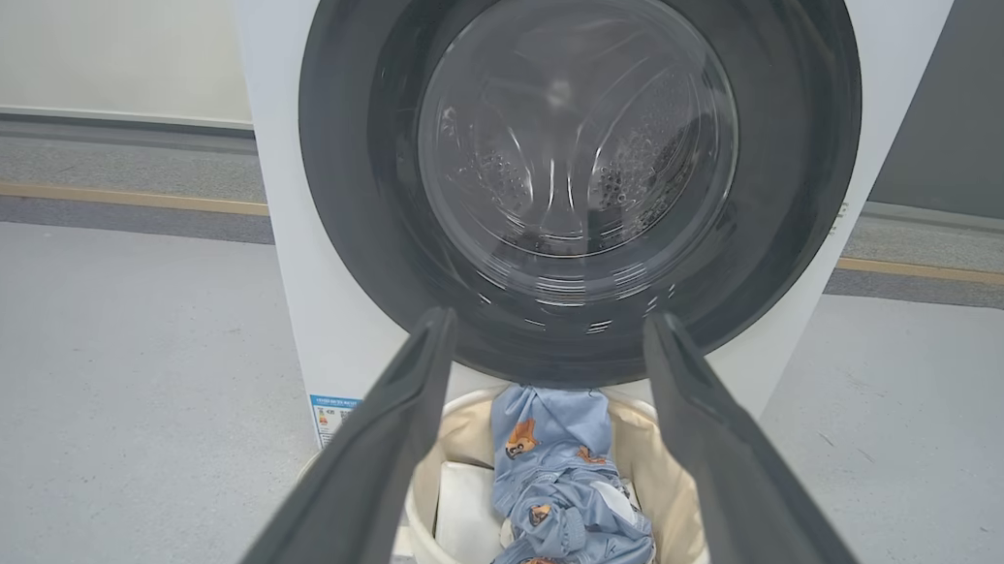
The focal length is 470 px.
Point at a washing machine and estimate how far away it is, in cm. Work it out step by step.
Position in the image: (578, 115)
Endpoints: (266, 188), (869, 188)
Apparent span = 869 - 266 = 603 px
Real span ≈ 59.8 cm
Distance from the camera = focal length · real span / apparent span = 470 · 59.8 / 603 = 46.6 cm
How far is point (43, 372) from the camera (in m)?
0.78
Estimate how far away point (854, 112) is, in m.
0.39
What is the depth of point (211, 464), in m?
0.67
